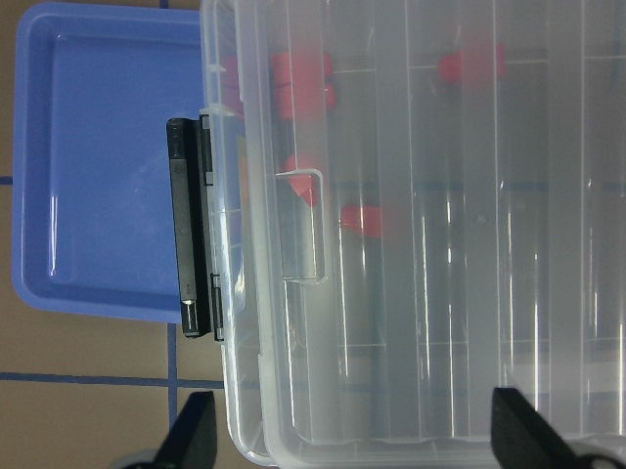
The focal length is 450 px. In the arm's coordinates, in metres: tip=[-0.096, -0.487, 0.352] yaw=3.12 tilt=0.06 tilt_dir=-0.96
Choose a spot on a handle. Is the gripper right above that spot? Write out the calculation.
Handle: at (191, 225)
Spot straight below the gripper: (341, 268)
Offset right in the picture: about -0.117 m
Offset up in the picture: about 0.055 m
Picture right, in the arm's axes = (cos(yaw), sin(yaw)) = (cos(3.12), sin(3.12)) = (-1.000, 0.022)
Picture up, in the arm's axes = (-sin(yaw), cos(yaw)) = (-0.022, -1.000)
Move = offset right * picture right + offset up * picture up = -0.117 * (-1.000, 0.022) + 0.055 * (-0.022, -1.000) = (0.116, -0.058) m
Goal = tip + move = (-0.096, -0.487) + (0.116, -0.058) = (0.020, -0.545) m
Distance to move = sqrt(0.116^2 + (-0.058)^2) = 0.130 m
Lined up (within 0.02 m)? 0.130 >= 0.02, so no
